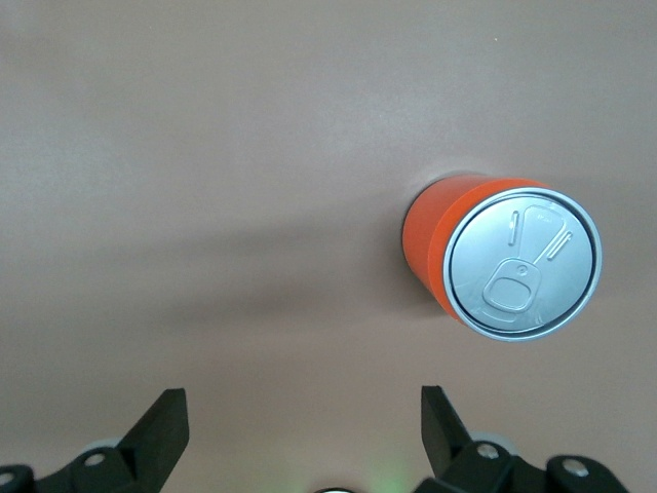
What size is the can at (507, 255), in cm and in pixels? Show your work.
Physical size ≈ 25.1 cm
Edge pixels: (411, 204), (589, 299)
Size in the image = sqrt((589 - 411)^2 + (299 - 204)^2) = 202 px
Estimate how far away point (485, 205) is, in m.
0.405
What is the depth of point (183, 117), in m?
0.589
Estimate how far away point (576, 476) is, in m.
0.095
